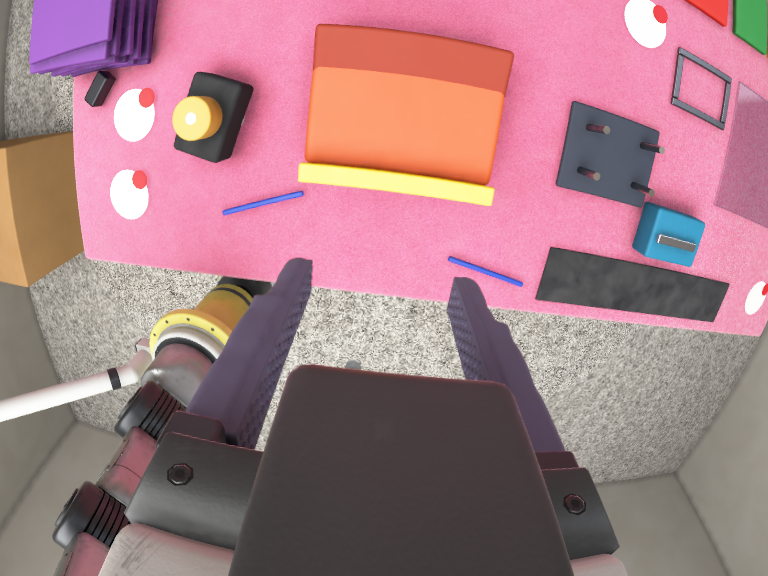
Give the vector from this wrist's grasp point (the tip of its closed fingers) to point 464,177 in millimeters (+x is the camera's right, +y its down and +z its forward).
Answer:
(103, -138, 296)

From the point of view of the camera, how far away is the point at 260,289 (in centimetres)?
74.3

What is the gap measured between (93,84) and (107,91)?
0.030 meters

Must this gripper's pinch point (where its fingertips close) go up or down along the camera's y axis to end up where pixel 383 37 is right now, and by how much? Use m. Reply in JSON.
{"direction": "up", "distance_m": 0.289}

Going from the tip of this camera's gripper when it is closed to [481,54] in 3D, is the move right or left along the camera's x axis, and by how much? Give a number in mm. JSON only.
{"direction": "right", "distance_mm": 116}

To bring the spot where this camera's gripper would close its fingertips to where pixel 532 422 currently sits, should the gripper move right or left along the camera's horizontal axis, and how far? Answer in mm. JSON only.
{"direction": "right", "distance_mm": 38}

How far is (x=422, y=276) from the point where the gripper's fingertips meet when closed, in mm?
459

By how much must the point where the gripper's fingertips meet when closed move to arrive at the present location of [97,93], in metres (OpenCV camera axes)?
(-0.470, -0.319, 0.283)

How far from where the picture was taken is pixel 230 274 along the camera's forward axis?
0.626 meters

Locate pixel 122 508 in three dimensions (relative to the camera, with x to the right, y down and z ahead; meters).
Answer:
(-0.255, 0.215, 0.271)

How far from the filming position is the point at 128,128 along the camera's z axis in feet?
1.667

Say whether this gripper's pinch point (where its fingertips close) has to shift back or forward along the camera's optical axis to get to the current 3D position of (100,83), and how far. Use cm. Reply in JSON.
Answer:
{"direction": "forward", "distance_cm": 27.6}

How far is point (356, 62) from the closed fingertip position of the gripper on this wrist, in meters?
0.355

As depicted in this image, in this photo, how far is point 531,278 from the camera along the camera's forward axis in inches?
24.47

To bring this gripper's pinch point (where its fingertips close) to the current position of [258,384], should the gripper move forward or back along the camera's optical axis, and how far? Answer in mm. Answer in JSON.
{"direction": "back", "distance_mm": 78}

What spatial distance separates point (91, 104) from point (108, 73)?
5.9 centimetres

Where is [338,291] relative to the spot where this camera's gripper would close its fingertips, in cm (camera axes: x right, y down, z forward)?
(-17.4, 1.5, 130.7)

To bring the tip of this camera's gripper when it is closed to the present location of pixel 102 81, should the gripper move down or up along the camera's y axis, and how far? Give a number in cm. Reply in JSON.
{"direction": "up", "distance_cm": 33.5}

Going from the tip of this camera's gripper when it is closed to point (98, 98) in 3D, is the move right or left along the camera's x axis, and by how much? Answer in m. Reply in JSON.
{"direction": "left", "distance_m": 0.473}
